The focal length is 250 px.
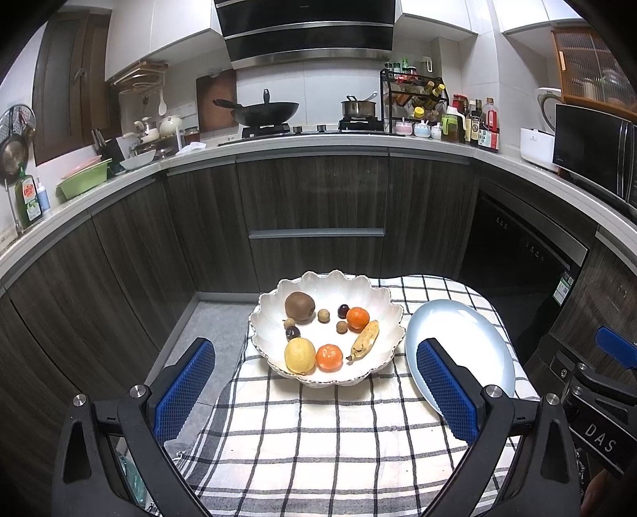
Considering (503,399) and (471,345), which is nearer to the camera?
(503,399)

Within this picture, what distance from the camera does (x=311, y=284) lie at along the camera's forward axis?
0.56 m

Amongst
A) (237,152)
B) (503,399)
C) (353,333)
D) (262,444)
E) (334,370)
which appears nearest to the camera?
(503,399)

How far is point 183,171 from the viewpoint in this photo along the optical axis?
0.88 meters

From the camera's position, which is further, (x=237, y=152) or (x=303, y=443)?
(x=237, y=152)

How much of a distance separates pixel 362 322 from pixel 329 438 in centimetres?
23.1

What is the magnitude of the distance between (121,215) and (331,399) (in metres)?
0.91

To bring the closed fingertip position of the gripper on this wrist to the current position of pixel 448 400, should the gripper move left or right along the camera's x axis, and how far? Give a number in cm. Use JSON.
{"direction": "right", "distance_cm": 5.2}

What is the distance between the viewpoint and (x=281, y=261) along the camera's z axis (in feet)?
3.71

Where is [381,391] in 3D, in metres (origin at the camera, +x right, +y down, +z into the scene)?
(0.113, 0.209, 0.372)

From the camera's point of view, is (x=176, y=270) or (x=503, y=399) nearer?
(x=503, y=399)

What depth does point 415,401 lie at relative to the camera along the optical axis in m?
0.35

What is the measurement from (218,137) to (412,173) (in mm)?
1168

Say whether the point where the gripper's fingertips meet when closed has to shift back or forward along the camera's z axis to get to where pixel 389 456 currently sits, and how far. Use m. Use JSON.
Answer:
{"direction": "forward", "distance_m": 0.140}

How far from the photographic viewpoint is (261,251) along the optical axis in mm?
1104

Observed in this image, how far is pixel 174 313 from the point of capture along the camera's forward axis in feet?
3.47

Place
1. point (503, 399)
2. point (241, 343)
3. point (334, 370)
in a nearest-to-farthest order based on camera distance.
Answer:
point (503, 399)
point (334, 370)
point (241, 343)

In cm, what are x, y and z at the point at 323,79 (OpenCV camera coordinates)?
(4.4, -109.8, 109.4)

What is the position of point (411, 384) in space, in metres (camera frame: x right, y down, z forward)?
(0.169, 0.202, 0.377)

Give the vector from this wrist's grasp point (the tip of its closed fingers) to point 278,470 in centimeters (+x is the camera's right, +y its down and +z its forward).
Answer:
(-5.4, 25.2, 13.0)

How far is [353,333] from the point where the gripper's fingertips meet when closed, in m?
0.37

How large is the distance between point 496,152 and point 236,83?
1.46 m

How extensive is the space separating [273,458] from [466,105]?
1.54m

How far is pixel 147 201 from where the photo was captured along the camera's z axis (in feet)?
2.71

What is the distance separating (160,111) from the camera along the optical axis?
3.543 feet

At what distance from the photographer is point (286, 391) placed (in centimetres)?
38.3

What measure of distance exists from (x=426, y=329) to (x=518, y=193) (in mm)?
579
